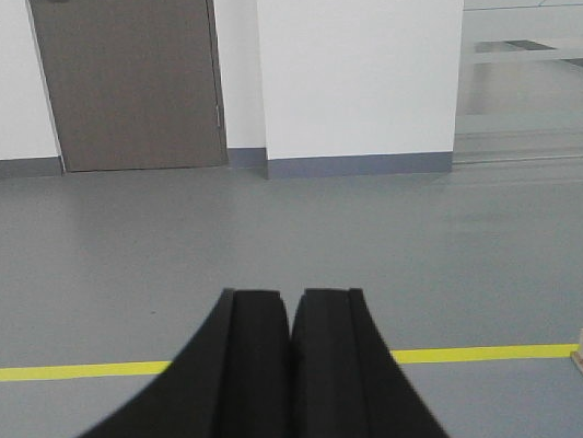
Input: Estimate the depth separation of the spot at 158,87 relative to the spot at 231,350.
Options: 2.67 m | 5.51 m
Output: 2.67 m
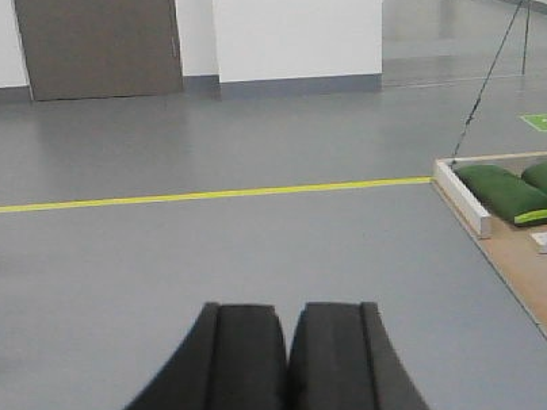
Input: Estimate the depth separation of the spot at 11,6 relative to the spot at 76,361.
Options: 2.14 m | 1.50 m
Output: 2.14 m
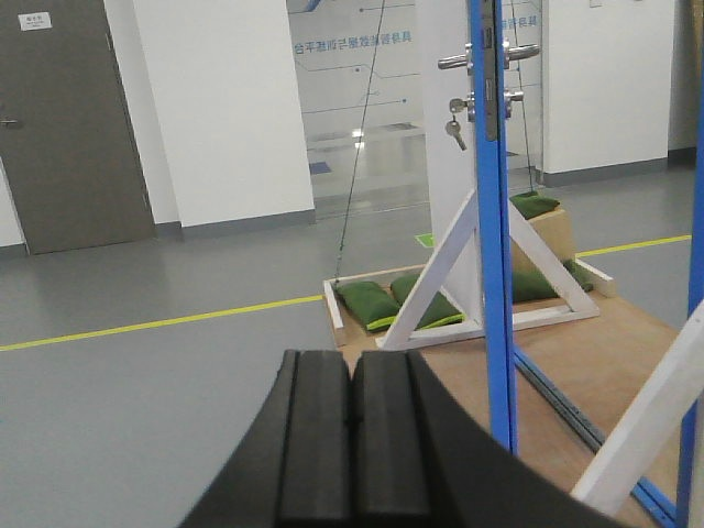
Input: Estimate the depth separation of the spot at 109,409 relative to the spot at 204,479.
Options: 0.22 m | 0.13 m | 0.38 m | 0.64 m
Output: 0.38 m
